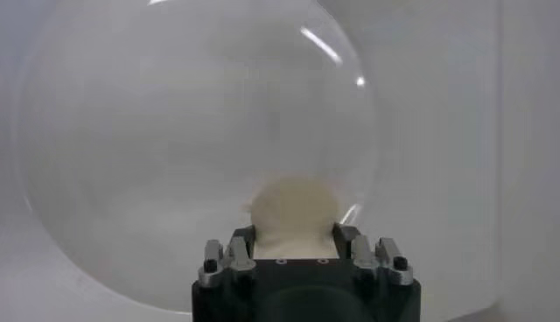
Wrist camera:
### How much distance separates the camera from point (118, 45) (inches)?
9.4

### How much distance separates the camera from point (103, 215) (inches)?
9.7

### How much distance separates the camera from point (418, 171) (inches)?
13.9

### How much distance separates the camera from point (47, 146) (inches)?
8.8

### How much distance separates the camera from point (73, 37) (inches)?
8.8

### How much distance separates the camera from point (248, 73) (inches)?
10.9

